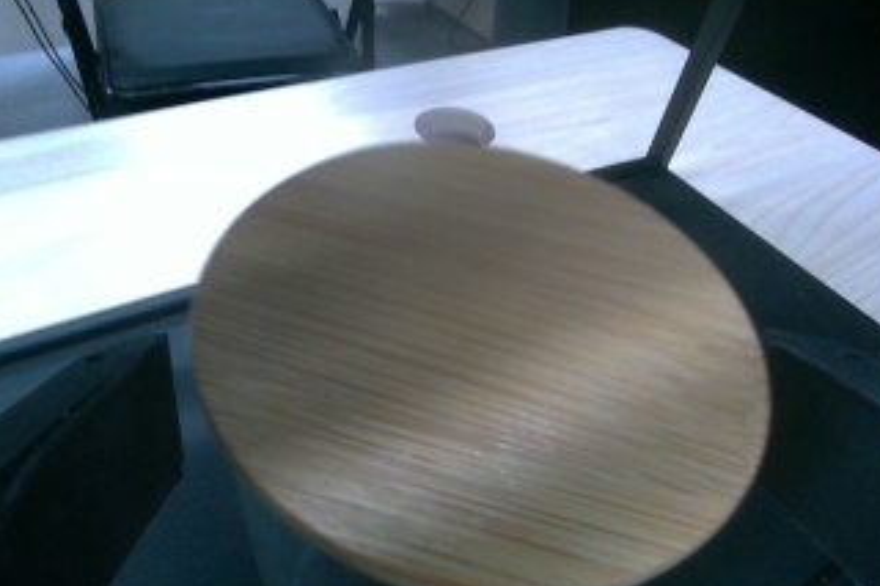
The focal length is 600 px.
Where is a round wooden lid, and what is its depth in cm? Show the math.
Position in the image: (479, 370)
Edge pixels: (196, 375), (765, 375)
Size in the image = 765 − 196 = 569 px
Physical size ≈ 6.3 cm
Depth = focal length × physical size ÷ size in the image = 600 × 6.3 ÷ 569 = 6.6 cm
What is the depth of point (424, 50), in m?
1.86
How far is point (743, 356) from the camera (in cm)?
7.0
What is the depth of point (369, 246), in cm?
7.7
